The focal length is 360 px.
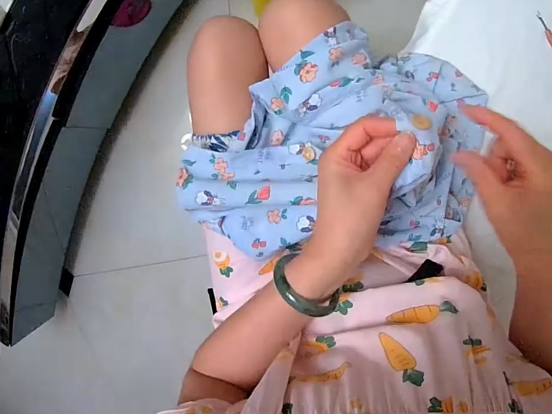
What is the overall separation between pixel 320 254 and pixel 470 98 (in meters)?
0.304

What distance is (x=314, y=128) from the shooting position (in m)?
0.407

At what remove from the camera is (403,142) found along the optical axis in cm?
26.5

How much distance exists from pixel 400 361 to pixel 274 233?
0.627ft

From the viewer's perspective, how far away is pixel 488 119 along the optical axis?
212mm

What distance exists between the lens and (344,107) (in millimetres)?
380

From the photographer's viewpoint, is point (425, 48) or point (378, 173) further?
point (425, 48)

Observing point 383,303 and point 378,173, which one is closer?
point 378,173

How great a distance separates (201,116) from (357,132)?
218 mm

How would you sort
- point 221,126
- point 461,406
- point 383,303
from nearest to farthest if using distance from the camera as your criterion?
1. point 461,406
2. point 383,303
3. point 221,126

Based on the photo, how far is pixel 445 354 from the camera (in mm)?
278

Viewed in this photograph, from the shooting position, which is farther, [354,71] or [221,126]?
[221,126]

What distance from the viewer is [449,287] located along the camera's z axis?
35.1cm

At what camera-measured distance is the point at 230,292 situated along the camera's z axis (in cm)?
48.8

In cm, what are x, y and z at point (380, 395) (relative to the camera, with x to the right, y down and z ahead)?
(7.9, 16.0, 26.3)

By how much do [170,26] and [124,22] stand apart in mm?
229

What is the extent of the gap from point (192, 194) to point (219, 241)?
0.349ft

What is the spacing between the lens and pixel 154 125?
893 mm

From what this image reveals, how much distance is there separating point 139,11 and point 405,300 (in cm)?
101.9

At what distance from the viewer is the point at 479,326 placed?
29.3 centimetres

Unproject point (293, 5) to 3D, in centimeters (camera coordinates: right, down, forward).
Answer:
(0.9, -23.3, 37.2)

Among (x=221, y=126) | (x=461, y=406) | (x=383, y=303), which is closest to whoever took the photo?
(x=461, y=406)

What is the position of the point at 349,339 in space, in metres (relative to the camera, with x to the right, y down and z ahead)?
(0.070, 0.137, 0.346)
